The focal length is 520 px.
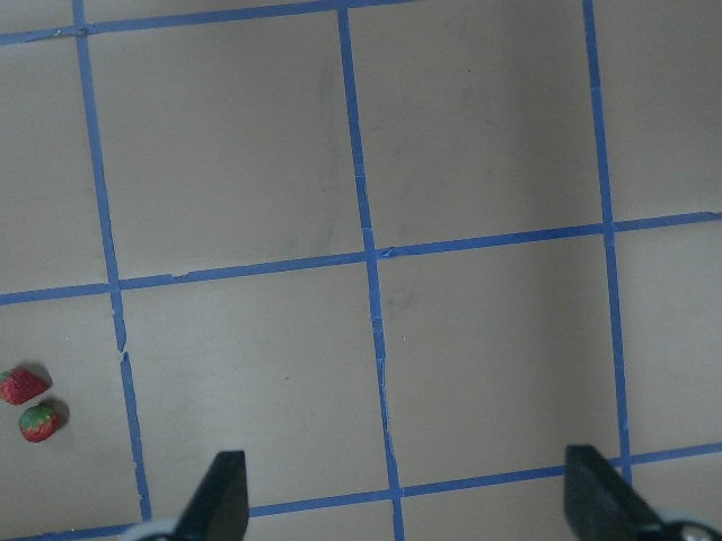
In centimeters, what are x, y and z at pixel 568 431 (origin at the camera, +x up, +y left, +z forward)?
(-15.9, -20.6, 52.4)

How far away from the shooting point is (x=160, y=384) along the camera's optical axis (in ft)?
1.64

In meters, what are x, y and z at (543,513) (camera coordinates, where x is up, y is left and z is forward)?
(-0.244, -0.183, 0.528)

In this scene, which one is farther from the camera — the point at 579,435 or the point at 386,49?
the point at 579,435

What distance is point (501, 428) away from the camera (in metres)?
0.52

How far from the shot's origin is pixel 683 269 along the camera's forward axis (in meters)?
0.52

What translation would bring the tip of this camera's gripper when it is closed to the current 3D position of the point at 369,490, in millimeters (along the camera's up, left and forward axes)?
(-158, 5, 357)

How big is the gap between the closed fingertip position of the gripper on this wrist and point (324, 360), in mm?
351

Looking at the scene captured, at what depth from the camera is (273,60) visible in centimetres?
48.7

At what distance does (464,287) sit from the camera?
1.672 ft

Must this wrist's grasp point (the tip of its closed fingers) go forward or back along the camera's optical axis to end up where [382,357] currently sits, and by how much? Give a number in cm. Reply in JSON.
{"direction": "forward", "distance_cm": 35.0}

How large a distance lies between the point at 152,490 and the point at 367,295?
28.1 centimetres

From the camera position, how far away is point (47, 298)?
0.49 metres

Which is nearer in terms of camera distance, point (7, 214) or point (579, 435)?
point (7, 214)

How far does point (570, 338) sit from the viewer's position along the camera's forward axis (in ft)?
1.70

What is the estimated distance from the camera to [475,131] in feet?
1.64

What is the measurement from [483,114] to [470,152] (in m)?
0.04

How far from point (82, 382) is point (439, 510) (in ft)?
1.21

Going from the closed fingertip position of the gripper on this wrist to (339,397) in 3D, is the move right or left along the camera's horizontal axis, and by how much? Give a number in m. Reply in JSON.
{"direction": "left", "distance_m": 0.035}

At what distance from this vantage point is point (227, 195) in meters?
0.49

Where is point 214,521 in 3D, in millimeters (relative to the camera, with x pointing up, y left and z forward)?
(-55, 33, 116)

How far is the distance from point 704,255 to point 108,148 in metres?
0.58

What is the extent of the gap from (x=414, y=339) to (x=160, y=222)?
0.27 meters

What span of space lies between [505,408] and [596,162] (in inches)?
10.10
